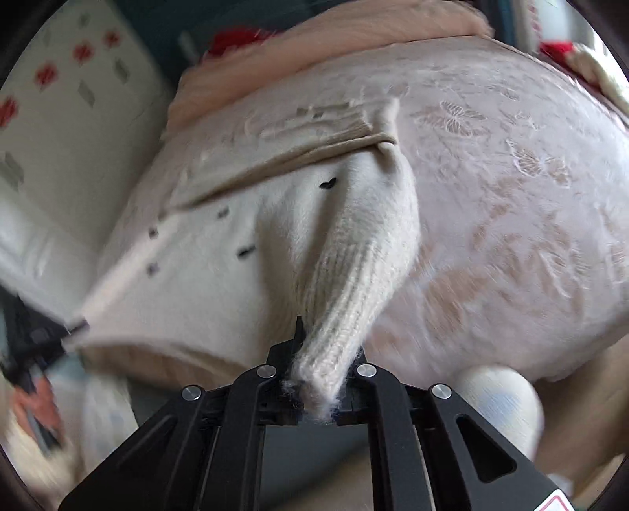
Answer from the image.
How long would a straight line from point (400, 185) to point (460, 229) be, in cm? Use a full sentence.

The actual distance between point (400, 185) and point (460, 229) is close to 8.7 cm.

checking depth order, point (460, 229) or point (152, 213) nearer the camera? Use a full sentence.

Of point (460, 229) and point (152, 213), nearest the camera position is point (460, 229).

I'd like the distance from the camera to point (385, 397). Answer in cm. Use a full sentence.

The picture puts point (385, 397) at a depth of 6.1 cm.

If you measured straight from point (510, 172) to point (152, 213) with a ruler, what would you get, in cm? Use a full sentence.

Measured in 3D, the distance from point (510, 172) to point (152, 213) is 73.1 cm.

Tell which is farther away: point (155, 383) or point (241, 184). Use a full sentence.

Looking at point (155, 383) and point (241, 184), the one further back is point (241, 184).

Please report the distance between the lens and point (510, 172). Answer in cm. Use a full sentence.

In camera coordinates, point (510, 172) has a depth of 23.0 cm.

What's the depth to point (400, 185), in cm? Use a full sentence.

From the viewpoint of this photo, point (400, 185) is 19.9 cm away.

